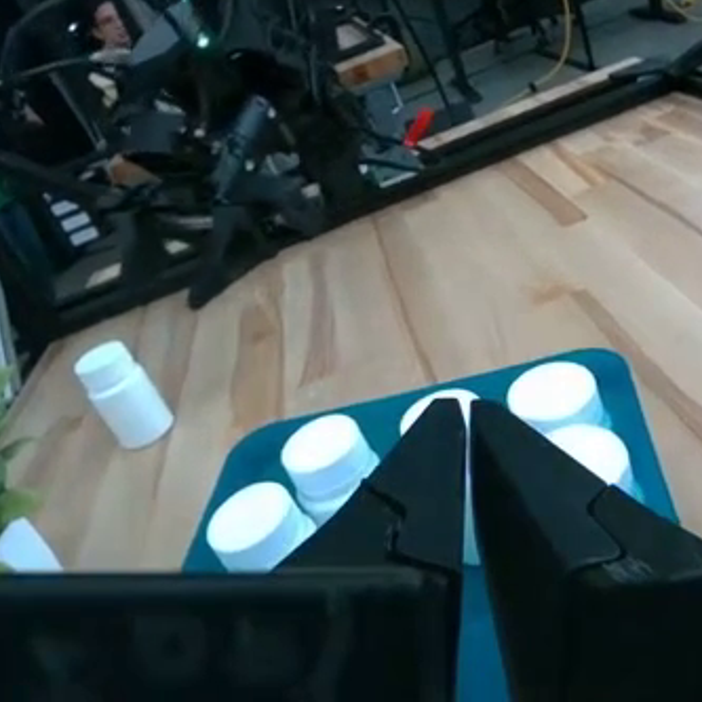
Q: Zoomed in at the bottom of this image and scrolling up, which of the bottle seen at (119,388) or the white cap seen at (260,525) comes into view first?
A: the white cap
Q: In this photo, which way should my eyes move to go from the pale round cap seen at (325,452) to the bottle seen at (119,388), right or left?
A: left
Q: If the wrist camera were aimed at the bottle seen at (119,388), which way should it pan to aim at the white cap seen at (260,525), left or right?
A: right
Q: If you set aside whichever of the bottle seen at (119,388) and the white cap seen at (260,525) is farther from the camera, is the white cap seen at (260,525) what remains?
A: yes
